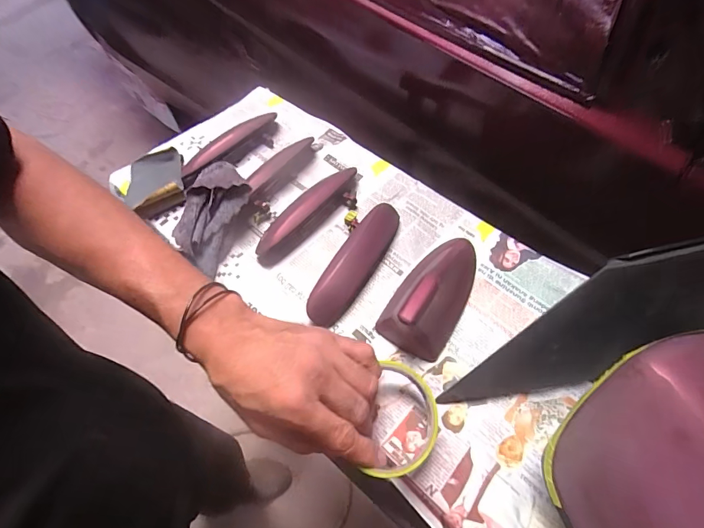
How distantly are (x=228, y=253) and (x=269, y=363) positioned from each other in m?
0.204

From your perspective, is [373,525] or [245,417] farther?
[373,525]

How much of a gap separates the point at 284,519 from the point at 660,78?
1228 mm

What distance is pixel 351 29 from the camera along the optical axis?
782 mm

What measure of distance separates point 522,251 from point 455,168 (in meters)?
0.371

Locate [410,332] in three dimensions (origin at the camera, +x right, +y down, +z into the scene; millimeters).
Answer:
(52, 61, 350)

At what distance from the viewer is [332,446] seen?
276mm

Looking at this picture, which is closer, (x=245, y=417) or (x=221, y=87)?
(x=245, y=417)

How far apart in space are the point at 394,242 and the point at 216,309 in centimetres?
21.3

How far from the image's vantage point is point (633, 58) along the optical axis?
17.55 inches

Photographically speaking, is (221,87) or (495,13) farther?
(221,87)

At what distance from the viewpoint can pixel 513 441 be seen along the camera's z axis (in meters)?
0.326

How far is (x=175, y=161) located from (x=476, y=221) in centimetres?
38.9

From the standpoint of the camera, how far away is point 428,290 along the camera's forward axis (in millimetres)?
341

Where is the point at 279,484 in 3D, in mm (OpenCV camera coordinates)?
(-205, 626, 1102)

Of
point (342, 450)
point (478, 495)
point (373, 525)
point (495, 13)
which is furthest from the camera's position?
point (373, 525)

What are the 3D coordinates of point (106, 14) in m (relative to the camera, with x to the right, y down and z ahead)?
(-0.756, -0.769, 1.197)

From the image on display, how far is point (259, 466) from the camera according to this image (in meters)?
1.122

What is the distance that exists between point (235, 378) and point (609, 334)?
289 millimetres

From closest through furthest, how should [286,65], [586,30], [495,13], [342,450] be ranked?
[342,450]
[586,30]
[495,13]
[286,65]

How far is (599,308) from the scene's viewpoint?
0.295m

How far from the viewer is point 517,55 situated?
53.7 cm

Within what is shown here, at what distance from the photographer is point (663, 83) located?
449 millimetres
